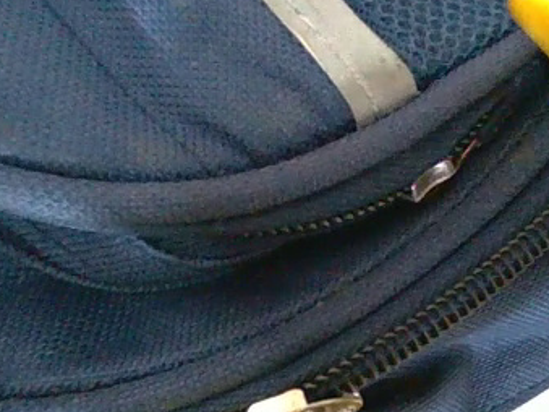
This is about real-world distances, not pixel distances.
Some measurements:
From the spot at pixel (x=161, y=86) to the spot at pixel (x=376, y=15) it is 2.9 cm.
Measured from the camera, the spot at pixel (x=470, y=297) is 8.3 cm away.
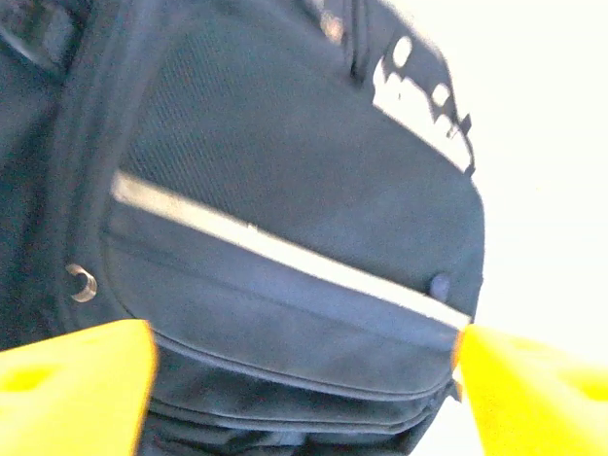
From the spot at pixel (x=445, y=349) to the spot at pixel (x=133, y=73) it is 23.9 cm.
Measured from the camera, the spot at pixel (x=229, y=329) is 17.3 cm away.
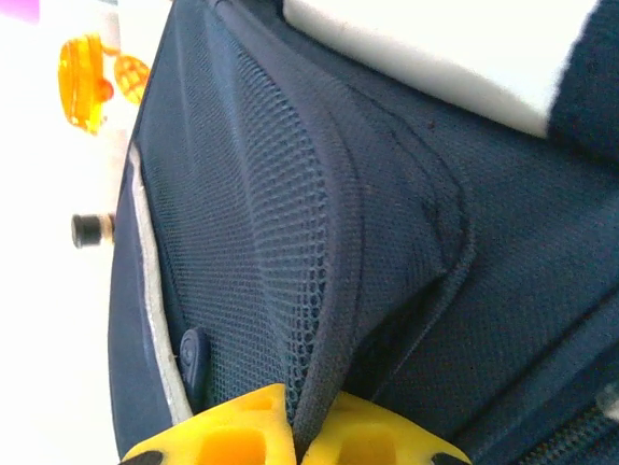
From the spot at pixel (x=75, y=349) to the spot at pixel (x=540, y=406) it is 71.2 cm.
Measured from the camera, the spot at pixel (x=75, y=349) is 64.6 cm away.
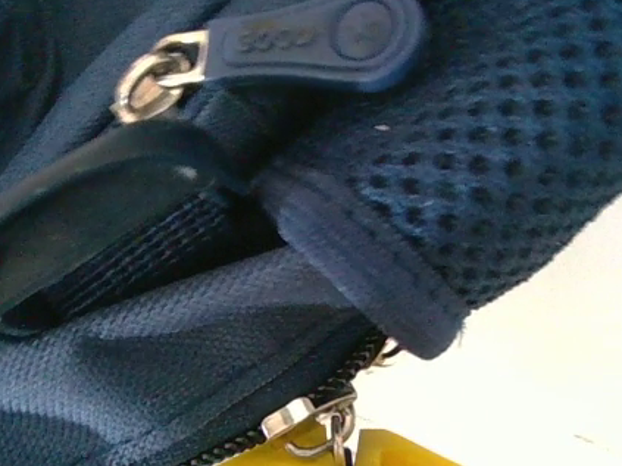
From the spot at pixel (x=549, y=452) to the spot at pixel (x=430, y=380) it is 3.2 cm.
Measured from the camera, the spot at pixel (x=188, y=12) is 8.2 cm away.
